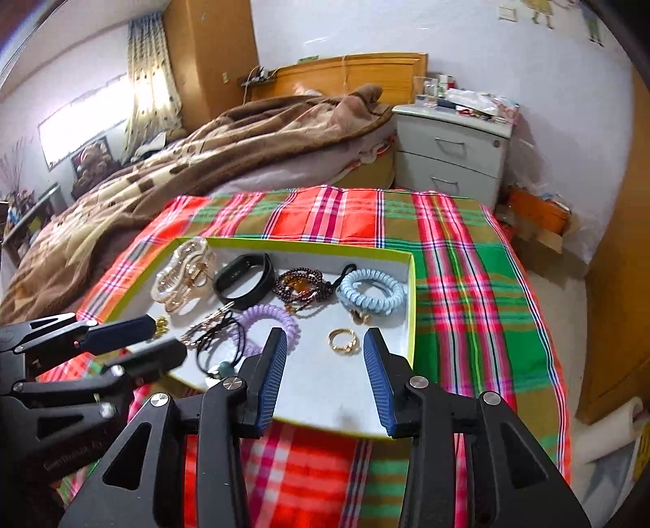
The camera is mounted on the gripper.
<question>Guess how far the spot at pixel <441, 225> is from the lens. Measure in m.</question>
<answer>0.282</answer>
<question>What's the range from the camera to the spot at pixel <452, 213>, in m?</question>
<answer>0.304</answer>
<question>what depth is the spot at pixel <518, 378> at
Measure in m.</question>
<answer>0.138</answer>
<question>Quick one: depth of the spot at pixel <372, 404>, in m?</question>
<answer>0.148</answer>
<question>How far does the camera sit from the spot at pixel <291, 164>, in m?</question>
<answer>0.589</answer>
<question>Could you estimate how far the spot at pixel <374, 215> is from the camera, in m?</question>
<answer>0.303</answer>
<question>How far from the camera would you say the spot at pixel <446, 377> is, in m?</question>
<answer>0.154</answer>
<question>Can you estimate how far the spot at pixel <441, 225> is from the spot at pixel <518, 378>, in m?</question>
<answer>0.201</answer>
